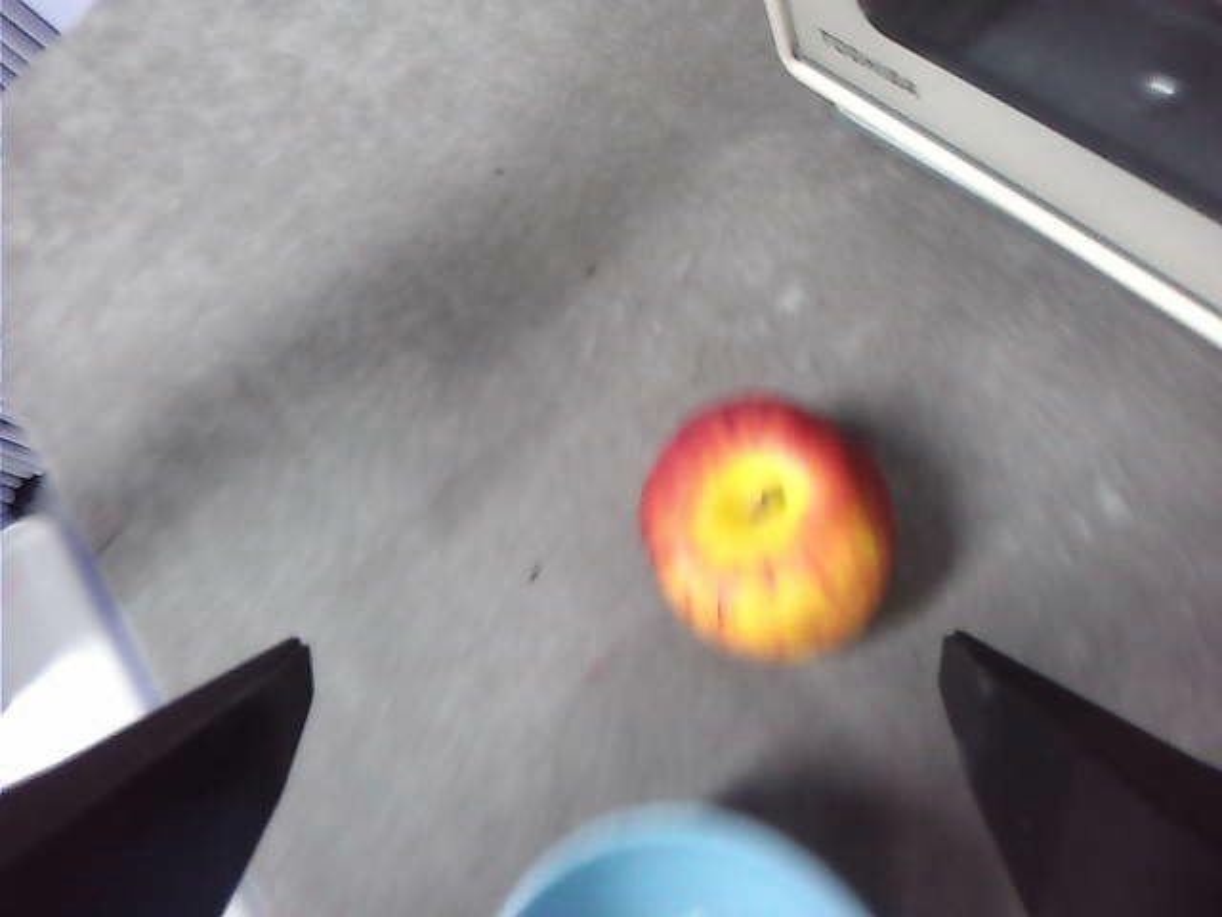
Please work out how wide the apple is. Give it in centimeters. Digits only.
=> 7.2
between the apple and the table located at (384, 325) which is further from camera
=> table
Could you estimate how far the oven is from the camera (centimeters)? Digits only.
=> 23.5
